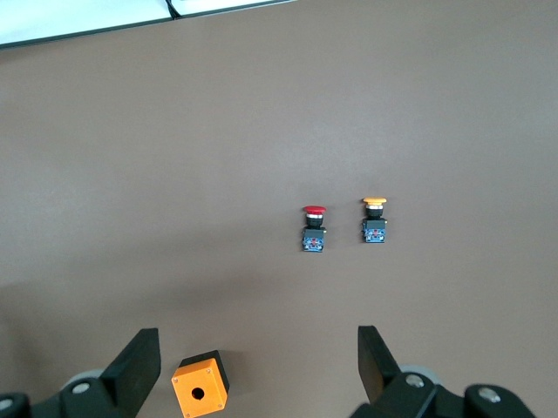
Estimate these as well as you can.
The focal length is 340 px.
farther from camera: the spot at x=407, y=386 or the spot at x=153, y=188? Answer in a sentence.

The spot at x=153, y=188 is the farther one.

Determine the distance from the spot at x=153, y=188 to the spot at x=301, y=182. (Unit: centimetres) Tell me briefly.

About 26.6 centimetres, straight-line.

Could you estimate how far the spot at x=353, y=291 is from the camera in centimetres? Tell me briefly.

Somewhere near 61.5 centimetres.

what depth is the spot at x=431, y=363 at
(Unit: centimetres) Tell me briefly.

Approximately 62.4 centimetres.

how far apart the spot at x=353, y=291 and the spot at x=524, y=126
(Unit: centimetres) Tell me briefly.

42.0 centimetres or so.

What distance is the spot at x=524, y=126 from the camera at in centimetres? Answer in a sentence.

Its depth is about 59.0 centimetres.

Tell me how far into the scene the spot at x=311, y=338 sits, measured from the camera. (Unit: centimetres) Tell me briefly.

62.2 centimetres from the camera.

